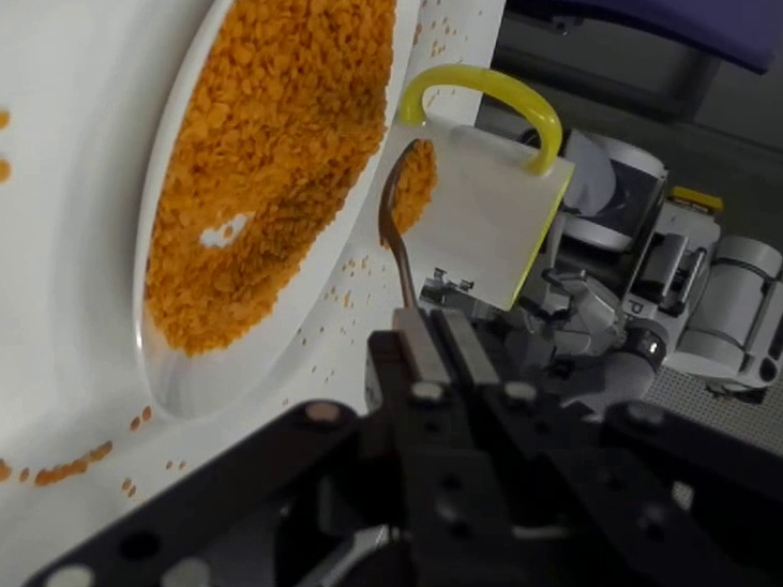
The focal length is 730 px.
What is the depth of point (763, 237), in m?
2.325
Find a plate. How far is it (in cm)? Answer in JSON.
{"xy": [198, 382], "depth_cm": 24.8}
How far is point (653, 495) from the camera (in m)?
0.093
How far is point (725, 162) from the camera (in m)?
2.421
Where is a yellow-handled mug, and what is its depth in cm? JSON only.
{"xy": [475, 238], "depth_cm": 34.3}
